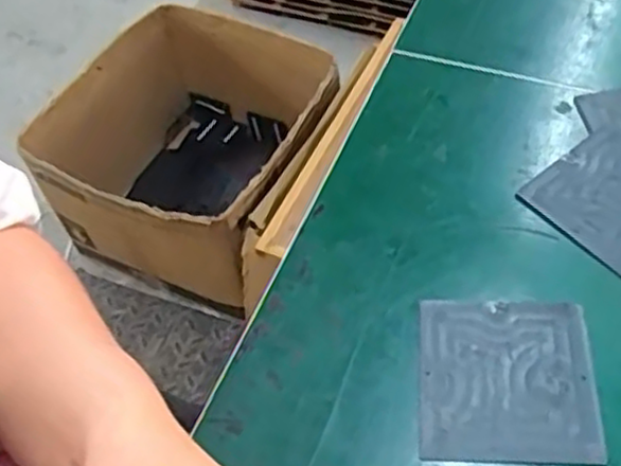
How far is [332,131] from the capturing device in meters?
1.091

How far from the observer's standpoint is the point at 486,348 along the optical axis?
35.2cm

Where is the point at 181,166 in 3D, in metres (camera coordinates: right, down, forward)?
(-0.236, -0.122, 1.383)

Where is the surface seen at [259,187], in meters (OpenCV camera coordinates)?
(-0.071, -0.063, 1.040)

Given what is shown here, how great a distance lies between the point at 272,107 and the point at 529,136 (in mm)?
891

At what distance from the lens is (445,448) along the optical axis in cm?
32.9

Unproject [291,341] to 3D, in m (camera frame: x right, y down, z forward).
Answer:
(-0.009, 0.053, 0.368)

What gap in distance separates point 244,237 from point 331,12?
726 mm

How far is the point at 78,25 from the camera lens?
1.755m

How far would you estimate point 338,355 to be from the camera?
36.2cm

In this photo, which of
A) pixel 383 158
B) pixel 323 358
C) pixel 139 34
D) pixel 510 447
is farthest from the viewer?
pixel 139 34

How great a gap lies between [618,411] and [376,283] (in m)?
0.129

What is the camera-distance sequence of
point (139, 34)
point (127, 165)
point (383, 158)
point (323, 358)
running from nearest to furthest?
point (323, 358)
point (383, 158)
point (139, 34)
point (127, 165)

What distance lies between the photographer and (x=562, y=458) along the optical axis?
32.1 centimetres

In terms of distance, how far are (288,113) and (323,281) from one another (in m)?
0.913

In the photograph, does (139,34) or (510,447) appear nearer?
(510,447)

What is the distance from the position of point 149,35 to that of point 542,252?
0.971 m

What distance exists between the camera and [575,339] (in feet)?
1.152

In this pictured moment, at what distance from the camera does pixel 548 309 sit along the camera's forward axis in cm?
36.4

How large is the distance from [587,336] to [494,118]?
0.495ft

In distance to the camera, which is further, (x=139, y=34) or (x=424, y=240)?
(x=139, y=34)

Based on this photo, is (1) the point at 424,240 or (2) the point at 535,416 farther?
(1) the point at 424,240

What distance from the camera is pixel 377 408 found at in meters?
0.344
